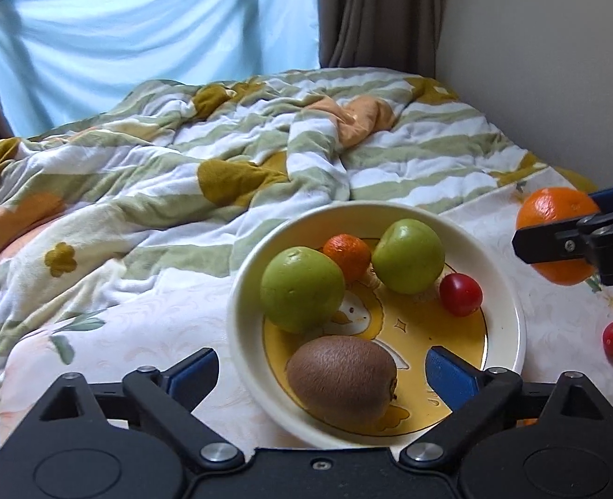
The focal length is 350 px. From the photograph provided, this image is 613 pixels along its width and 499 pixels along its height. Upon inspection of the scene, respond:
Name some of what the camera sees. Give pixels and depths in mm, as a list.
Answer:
- bowl (507,295): 212 mm

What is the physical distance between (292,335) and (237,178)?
1.407 ft

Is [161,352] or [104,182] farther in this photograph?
[104,182]

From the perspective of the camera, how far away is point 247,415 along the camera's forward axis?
0.196 metres

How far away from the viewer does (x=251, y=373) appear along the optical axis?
18.4cm

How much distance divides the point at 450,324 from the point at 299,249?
11.7cm

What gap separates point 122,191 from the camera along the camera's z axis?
25.03 inches

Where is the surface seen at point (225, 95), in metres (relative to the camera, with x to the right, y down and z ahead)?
(-0.235, -0.447, 0.922)

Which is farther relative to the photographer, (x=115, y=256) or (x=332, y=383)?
(x=115, y=256)

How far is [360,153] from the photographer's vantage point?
727 mm

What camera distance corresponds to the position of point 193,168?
1.982ft

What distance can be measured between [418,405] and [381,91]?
0.859 metres

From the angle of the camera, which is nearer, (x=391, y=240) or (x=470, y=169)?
(x=391, y=240)

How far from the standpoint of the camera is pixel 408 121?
792 mm

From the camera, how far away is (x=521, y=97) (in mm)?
808

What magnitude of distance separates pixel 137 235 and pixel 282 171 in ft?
0.930

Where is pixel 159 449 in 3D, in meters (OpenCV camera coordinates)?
(-0.030, 0.039, 0.057)

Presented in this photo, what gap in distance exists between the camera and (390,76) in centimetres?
101.1
